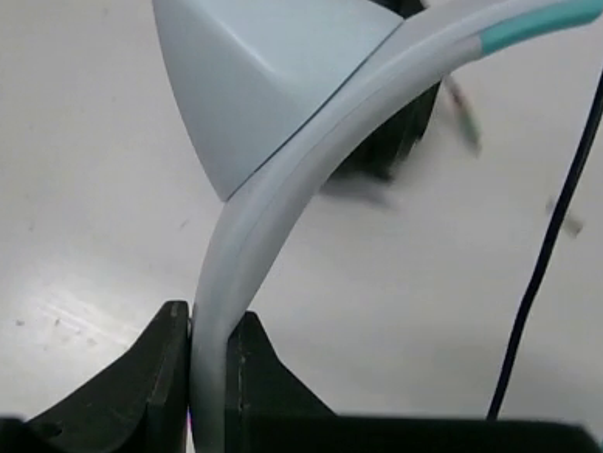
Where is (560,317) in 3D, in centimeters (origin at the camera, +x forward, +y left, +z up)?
(44.0, -17.9, -6.3)

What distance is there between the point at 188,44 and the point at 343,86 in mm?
32

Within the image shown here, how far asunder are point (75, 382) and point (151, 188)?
146 mm

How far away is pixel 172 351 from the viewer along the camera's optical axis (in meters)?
0.110

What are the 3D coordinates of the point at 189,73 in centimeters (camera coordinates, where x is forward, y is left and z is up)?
(12.0, 2.2, 3.0)

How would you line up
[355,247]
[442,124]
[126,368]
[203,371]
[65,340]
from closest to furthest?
[126,368] → [203,371] → [65,340] → [355,247] → [442,124]

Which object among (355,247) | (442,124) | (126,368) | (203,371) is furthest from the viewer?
(442,124)

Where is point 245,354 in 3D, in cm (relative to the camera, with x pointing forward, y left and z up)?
(10.9, 1.0, -2.3)

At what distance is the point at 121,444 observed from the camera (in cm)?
6.3

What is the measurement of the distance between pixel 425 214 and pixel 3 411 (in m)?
0.321

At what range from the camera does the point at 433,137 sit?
477 millimetres

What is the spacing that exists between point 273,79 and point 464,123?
1.285ft

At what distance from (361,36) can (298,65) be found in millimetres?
13

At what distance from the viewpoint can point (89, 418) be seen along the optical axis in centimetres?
7.8

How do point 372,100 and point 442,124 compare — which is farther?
point 442,124

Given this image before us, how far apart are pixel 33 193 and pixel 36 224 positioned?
0.080ft

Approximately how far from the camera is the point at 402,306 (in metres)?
0.430

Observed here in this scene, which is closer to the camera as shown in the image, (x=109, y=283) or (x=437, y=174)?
(x=109, y=283)

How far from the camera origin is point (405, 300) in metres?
0.432

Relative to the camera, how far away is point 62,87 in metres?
0.456

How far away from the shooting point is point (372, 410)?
40.4 centimetres

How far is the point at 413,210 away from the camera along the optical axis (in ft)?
1.492

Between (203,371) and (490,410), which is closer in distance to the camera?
(203,371)
